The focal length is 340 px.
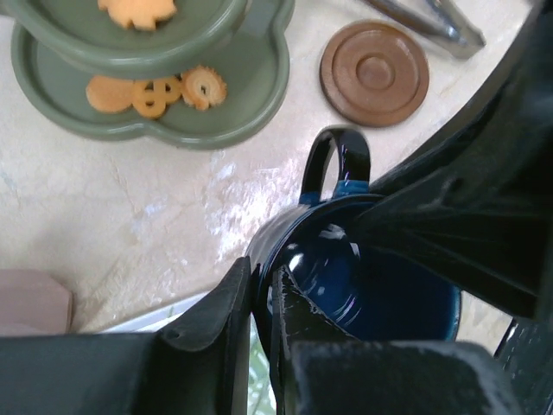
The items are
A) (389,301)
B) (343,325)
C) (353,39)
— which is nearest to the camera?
(343,325)

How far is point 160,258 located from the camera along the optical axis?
304 millimetres

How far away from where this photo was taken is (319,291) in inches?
7.23

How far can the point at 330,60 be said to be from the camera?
328 mm

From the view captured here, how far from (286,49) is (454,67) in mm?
178

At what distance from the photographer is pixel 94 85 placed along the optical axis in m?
0.31

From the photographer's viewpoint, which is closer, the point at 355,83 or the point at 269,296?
the point at 269,296

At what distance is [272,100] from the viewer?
1.038 feet

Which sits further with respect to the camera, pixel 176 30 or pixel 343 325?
pixel 176 30

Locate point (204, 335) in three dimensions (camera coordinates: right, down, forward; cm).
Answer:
(-1.7, 2.7, 7.2)

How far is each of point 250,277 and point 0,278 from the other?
20.9 centimetres

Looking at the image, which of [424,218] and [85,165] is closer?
[424,218]

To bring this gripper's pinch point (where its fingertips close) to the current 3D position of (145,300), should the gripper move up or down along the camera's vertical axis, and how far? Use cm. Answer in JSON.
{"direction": "down", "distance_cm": 5.6}

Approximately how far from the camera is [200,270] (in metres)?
0.31

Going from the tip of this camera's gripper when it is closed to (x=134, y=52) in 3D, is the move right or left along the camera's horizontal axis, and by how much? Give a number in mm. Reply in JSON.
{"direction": "left", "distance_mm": 72}

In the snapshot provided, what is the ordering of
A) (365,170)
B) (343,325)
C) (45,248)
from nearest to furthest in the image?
1. (343,325)
2. (365,170)
3. (45,248)

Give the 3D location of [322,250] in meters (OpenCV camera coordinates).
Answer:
(0.022, 0.021, 0.181)

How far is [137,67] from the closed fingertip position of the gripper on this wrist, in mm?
129

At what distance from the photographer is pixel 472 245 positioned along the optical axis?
0.373 ft

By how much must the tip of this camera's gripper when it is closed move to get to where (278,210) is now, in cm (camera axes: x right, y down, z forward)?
(0.5, -2.4, 16.9)

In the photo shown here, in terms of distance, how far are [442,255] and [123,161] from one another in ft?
0.93

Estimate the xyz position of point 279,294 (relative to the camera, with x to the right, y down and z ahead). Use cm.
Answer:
(-0.1, 2.5, 10.2)

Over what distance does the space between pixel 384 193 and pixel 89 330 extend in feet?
0.93

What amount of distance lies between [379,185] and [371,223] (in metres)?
0.02

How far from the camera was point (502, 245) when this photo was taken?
0.11m

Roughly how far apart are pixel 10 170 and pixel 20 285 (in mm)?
128

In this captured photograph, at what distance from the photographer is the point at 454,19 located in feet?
1.09
